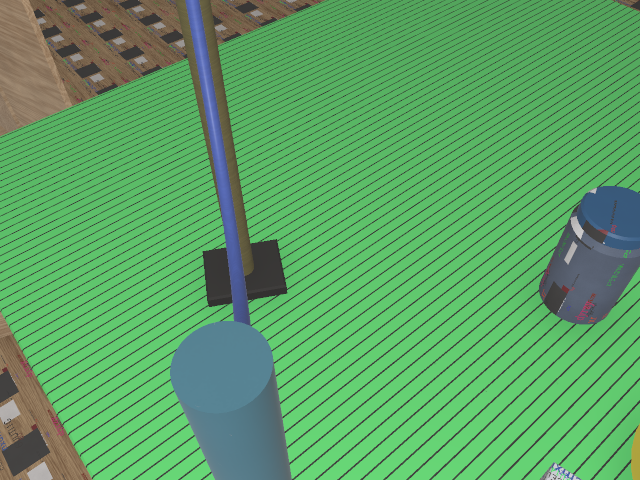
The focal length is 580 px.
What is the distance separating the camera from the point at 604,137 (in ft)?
2.40

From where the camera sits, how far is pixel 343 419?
1.623 feet

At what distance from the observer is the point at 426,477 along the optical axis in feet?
1.52

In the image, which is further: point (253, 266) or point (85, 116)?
point (85, 116)

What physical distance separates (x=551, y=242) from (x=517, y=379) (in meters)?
0.18

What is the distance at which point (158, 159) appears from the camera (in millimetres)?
717

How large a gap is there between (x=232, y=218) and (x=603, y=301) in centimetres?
34.9

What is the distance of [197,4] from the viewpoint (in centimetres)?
35.9

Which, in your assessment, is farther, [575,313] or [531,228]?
[531,228]

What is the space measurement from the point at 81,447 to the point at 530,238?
483 mm

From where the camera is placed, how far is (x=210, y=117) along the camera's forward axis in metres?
0.38

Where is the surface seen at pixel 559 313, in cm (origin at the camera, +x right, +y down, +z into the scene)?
(22.8, 7.0, 54.8)

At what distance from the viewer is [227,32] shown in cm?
267.8

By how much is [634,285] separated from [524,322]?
0.419ft

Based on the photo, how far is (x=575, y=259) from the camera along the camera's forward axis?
0.50 meters

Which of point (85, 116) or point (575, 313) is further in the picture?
point (85, 116)

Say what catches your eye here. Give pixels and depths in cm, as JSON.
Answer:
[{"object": "jar", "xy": [594, 256], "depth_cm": 47.9}]

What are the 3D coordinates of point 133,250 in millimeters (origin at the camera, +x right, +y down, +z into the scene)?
(-201, 11, 621)
